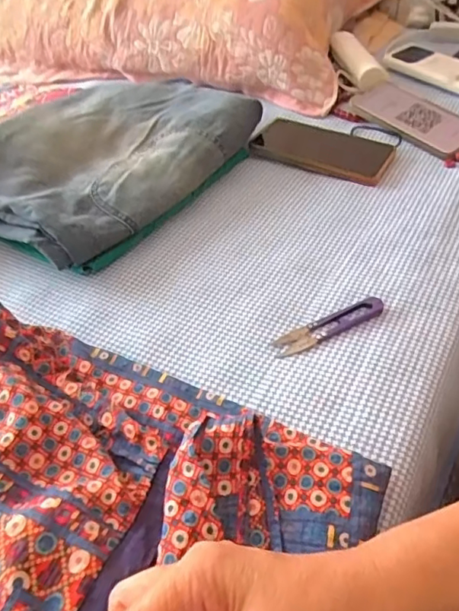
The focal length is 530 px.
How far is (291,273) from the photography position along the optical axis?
0.503 metres

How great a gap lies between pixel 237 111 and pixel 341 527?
1.569 feet

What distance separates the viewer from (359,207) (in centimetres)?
56.0

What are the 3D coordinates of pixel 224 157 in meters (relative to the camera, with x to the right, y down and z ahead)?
(-0.004, -0.169, 0.603)

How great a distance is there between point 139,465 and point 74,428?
52mm

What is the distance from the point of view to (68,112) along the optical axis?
635 mm

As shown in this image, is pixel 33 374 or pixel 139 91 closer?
pixel 33 374

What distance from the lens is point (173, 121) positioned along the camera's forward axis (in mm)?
628

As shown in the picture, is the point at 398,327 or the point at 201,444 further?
the point at 398,327

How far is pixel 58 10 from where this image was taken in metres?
0.871

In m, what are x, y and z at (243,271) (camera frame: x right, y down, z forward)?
(0.014, -0.033, 0.515)

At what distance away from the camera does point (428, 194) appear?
21.85 inches

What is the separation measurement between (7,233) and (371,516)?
1.387ft

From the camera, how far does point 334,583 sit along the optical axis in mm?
231

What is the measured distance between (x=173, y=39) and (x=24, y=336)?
0.549m

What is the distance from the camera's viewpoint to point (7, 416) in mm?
376

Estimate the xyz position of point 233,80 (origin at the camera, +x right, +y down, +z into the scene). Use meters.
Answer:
(0.006, -0.323, 0.756)

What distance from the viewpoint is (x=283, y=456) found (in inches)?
13.67

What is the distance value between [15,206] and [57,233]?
6.0 cm

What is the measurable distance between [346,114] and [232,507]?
537 mm

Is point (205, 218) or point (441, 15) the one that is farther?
point (441, 15)

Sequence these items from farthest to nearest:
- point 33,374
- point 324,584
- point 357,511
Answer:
point 33,374 → point 357,511 → point 324,584

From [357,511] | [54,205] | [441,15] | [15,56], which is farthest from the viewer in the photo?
[15,56]
